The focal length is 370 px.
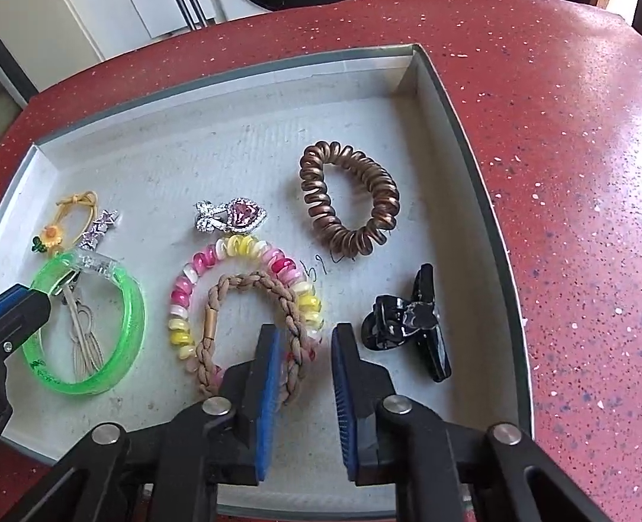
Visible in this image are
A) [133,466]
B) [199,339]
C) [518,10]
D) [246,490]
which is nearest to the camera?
[133,466]

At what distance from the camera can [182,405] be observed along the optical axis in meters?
0.134

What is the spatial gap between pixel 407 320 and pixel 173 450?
0.083 m

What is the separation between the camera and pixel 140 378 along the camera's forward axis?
14.2 centimetres

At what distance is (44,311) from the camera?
14.4 centimetres

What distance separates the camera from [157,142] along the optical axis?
0.214 meters

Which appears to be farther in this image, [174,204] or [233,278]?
[174,204]

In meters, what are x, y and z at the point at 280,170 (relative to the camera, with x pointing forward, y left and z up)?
(0.182, 0.021, 0.046)

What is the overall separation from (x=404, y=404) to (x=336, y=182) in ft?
0.388

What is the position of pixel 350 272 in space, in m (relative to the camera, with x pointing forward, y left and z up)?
(0.149, -0.012, -0.005)

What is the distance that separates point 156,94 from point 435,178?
0.173 meters

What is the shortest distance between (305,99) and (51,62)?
931 millimetres

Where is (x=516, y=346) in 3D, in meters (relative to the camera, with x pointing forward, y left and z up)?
(0.096, -0.059, -0.026)

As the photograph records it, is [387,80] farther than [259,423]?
Yes

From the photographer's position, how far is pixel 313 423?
4.90 inches

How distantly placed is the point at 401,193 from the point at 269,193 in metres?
0.064

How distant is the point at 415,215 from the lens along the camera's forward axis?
157mm

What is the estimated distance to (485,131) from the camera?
17.9cm

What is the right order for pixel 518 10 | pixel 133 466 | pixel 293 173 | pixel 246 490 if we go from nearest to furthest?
pixel 133 466
pixel 246 490
pixel 293 173
pixel 518 10

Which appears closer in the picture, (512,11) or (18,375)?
(18,375)

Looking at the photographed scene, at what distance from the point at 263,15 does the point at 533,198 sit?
0.299 metres

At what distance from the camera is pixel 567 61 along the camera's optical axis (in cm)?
19.8

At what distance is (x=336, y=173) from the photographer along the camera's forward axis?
17.4 cm
